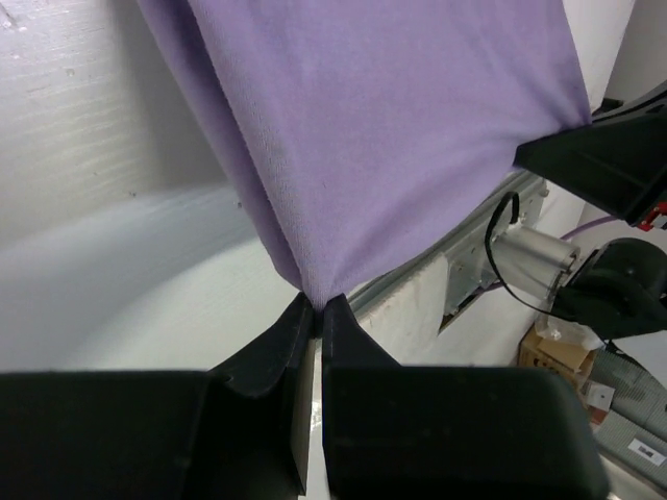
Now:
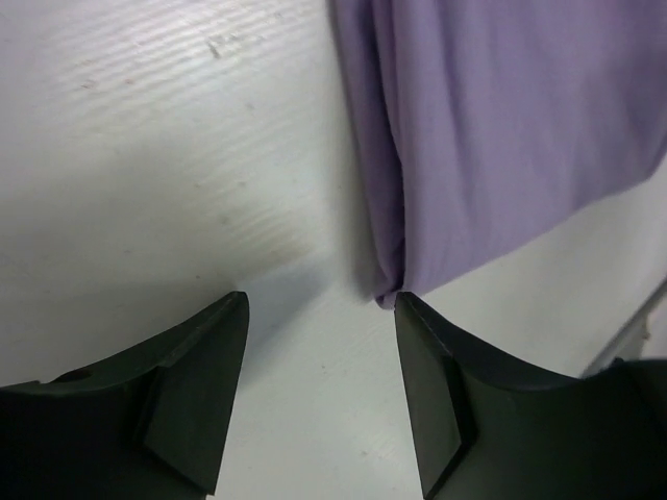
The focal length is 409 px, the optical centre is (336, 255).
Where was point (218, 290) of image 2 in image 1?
moved
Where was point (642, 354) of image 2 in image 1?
[537, 221]
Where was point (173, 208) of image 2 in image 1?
out of view
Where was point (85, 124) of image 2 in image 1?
out of view
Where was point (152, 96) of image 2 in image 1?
out of view
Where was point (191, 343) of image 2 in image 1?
on the gripper
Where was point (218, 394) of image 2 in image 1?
on the gripper
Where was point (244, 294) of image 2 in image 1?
moved
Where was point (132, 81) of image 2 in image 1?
out of view
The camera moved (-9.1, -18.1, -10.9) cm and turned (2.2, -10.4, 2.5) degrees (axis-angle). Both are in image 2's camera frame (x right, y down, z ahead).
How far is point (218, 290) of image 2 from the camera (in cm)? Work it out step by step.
Same point in image 1: it moved, so can't triangulate
Depth by eye ~ 13.9 cm
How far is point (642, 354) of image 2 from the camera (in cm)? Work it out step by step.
Same point in image 1: (537, 221)
Lens distortion: small
Corrected for the turn = (537, 221) rotated by (-2.2, 10.4, -2.5) degrees = (637, 222)
Parallax in y = 222 - 354 = -132 px
Pixels from centre = 222 - 255 = -33 px
Depth = (focal length * move down - pixels from centre * move ahead) / parallax = (409 * (-18.1) - (-33) * (-10.9)) / (-132) = (-7402.9 - 359.7) / (-132) = -7762.6 / (-132) = 58.8 cm
